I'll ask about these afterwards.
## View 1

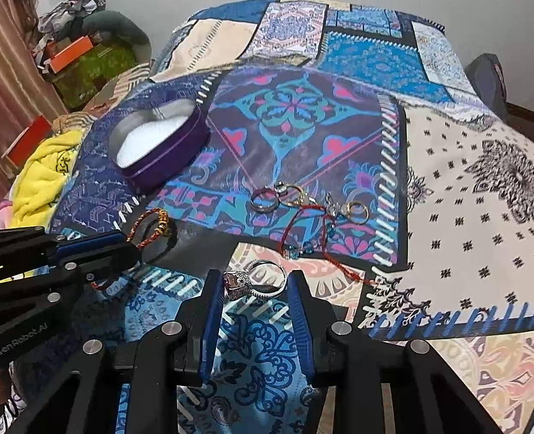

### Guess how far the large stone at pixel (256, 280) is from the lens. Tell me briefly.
That's 15.8 cm.

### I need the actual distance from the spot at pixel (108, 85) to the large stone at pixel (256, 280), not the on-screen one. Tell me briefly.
It comes to 125.0 cm.

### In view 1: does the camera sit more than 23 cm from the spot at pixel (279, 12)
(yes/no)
Yes.

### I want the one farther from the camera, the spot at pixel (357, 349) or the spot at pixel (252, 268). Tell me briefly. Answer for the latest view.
The spot at pixel (252, 268) is more distant.

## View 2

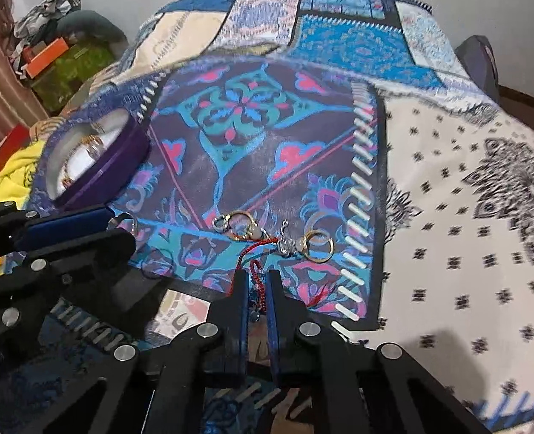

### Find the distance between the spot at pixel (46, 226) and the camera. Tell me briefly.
The spot at pixel (46, 226) sits about 9.6 cm away.

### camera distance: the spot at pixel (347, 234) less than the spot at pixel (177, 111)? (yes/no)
Yes.

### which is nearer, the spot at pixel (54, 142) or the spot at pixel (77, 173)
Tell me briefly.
Pretty sure it's the spot at pixel (77, 173).

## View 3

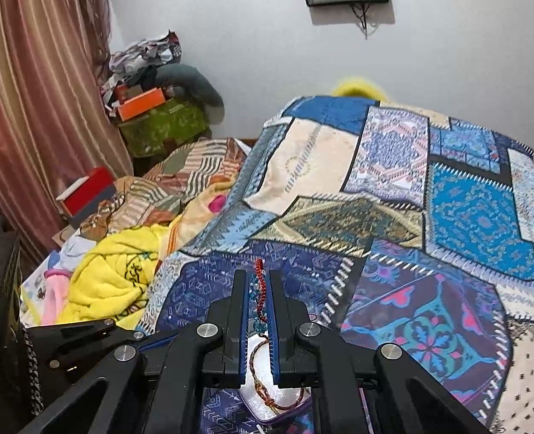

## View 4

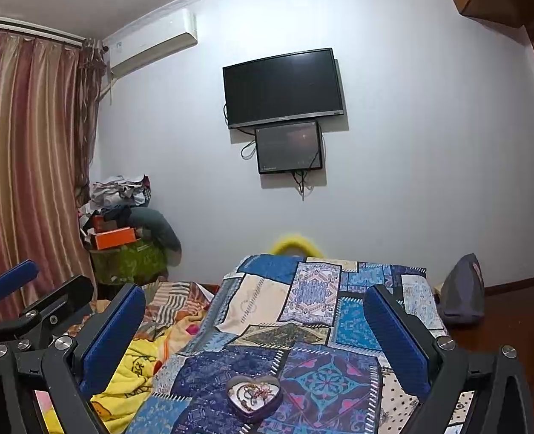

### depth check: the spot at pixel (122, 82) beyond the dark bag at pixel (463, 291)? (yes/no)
Yes.

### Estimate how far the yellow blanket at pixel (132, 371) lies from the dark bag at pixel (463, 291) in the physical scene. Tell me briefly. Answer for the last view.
Around 167.1 cm.

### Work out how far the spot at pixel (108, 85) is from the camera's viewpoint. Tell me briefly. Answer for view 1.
Approximately 94.7 cm.

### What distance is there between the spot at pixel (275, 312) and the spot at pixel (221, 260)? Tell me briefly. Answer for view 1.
Best guess: 5.0 cm.

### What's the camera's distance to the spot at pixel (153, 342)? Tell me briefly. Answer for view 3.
I'd say 14.0 cm.

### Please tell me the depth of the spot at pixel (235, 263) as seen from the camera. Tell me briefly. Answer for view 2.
That's 14.5 cm.

